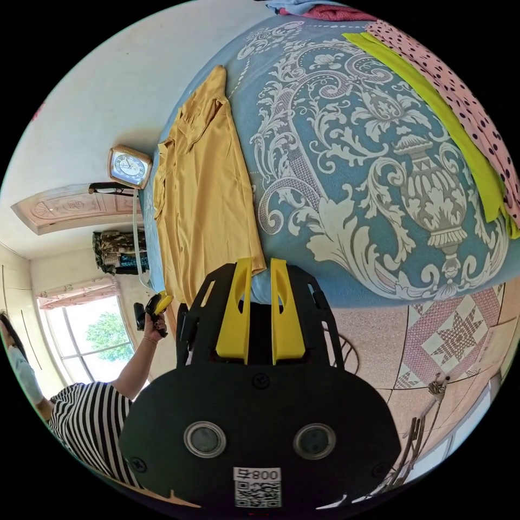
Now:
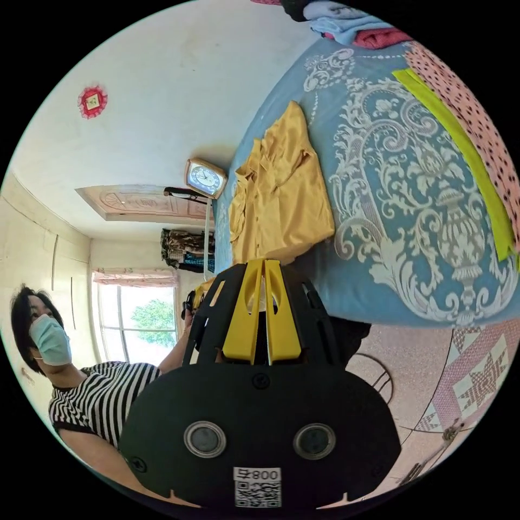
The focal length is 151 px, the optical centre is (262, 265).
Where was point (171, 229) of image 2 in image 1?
[102, 231]
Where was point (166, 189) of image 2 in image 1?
[90, 186]
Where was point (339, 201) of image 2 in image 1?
[261, 164]
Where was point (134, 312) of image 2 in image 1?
[88, 332]
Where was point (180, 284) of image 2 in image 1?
[122, 291]
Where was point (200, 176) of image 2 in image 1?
[124, 165]
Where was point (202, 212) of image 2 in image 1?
[130, 205]
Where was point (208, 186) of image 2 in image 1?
[132, 175]
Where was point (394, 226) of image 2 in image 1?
[336, 182]
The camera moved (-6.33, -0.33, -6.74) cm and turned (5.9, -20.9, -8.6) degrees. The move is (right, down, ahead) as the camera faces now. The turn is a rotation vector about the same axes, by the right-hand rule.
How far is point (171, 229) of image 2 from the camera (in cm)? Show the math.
In image 1: (102, 231)
Lens distortion: too large to triangulate
Depth by eye ≈ 279.8 cm
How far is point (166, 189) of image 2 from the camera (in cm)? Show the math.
In image 1: (90, 186)
Lens distortion: too large to triangulate
Depth by eye ≈ 153.2 cm
